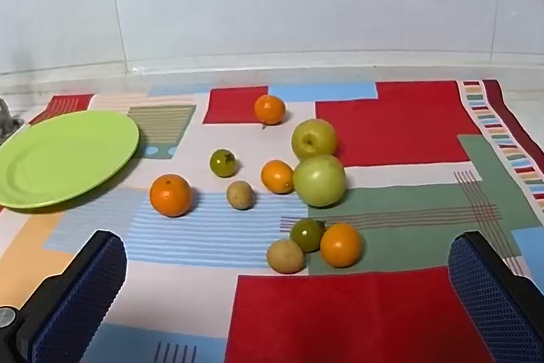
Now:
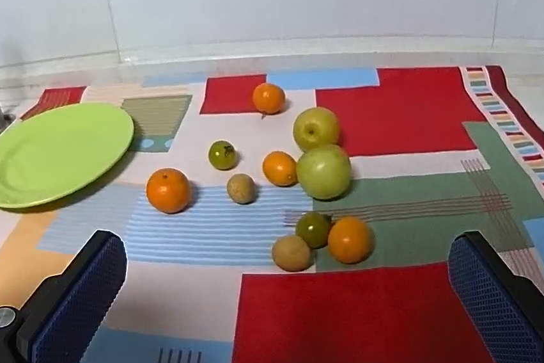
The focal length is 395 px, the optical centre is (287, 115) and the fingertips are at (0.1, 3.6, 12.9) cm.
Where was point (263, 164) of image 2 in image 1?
[262, 172]
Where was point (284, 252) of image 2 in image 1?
[278, 255]
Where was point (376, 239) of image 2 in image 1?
[367, 245]
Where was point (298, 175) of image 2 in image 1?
[295, 183]
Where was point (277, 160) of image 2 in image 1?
[275, 168]
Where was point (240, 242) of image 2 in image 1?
[238, 245]
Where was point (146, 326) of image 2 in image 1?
[145, 322]
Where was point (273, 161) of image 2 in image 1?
[271, 169]
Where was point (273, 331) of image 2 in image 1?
[267, 329]
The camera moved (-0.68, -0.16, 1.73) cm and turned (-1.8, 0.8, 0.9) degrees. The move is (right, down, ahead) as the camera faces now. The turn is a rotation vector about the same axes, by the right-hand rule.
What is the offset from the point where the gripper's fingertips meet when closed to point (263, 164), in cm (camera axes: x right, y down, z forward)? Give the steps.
Same point in image 1: (262, 172)
Lens distortion: small
Corrected for the turn = (262, 172) rotated by (1.8, -0.8, -0.9) degrees = (257, 160)
Disparity in x = 257 - 263 = -6 px, too small to triangulate
Depth by eye: about 38.1 cm
Right of the camera = (x - centre x) * depth / focal length = (263 - 287) * 38.1 / 395 = -2.3 cm
Down from the camera = (y - centre y) * depth / focal length = (164 - 115) * 38.1 / 395 = 4.7 cm
Offset = (right, down, depth) - fingertips = (-2.3, 4.7, 38.1) - (0.1, 3.6, 12.9) = (-2.4, 1.1, 25.2) cm
Would the fingertips close on that exact spot? no
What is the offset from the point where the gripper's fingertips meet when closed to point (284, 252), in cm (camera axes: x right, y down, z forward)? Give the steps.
Same point in image 1: (278, 255)
Lens distortion: too large to triangulate
Depth by eye: about 28.0 cm
Right of the camera: about -0.2 cm
Down from the camera: about 10.1 cm
Offset = (right, down, depth) - fingertips = (-0.2, 10.1, 28.0) - (0.1, 3.6, 12.9) = (-0.3, 6.5, 15.1) cm
Would the fingertips close on that exact spot? no
